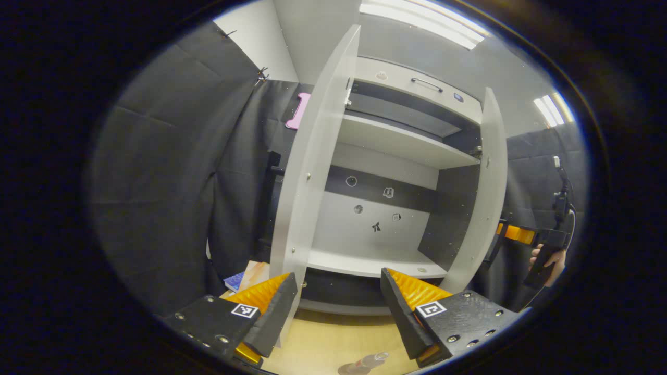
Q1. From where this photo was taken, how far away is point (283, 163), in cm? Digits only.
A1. 87.9

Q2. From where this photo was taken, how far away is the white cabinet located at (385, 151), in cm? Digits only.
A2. 66.8

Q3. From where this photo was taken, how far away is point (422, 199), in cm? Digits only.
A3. 70.7

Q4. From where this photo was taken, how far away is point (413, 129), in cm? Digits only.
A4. 70.9

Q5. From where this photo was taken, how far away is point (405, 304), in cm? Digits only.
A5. 7.7

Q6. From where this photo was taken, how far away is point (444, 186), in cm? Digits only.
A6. 62.9

